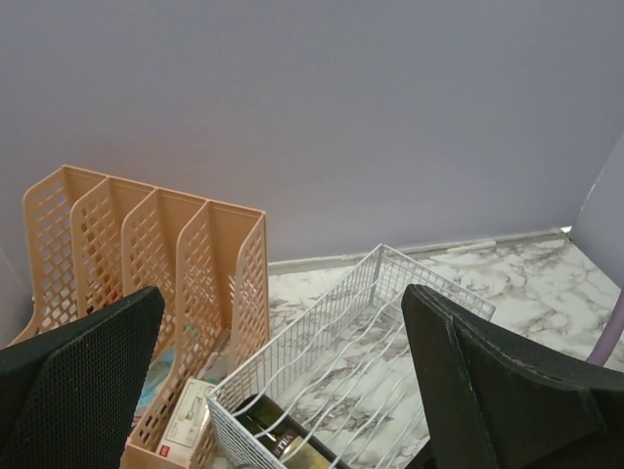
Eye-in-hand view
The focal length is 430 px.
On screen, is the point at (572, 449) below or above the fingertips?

below

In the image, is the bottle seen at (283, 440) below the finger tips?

yes

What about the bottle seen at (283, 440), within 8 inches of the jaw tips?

no

